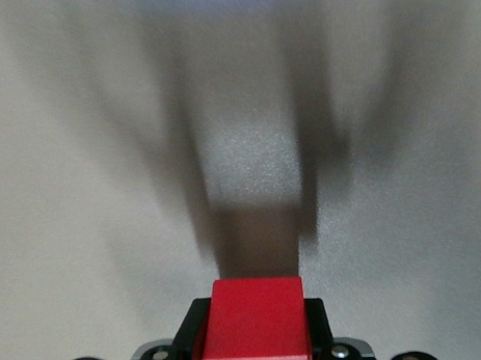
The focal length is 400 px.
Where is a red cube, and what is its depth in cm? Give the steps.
Pixel: (256, 358)
Endpoints: (205, 347), (309, 343)
Size in pixels = sqrt((309 - 205)^2 + (347 - 343)^2) = 104 px
True size ≈ 3.4 cm
Depth = focal length * true size / size in pixels = 400 * 3.4 / 104 = 13.1 cm
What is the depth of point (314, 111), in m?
0.143
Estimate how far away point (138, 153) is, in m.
0.149
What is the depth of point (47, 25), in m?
0.125
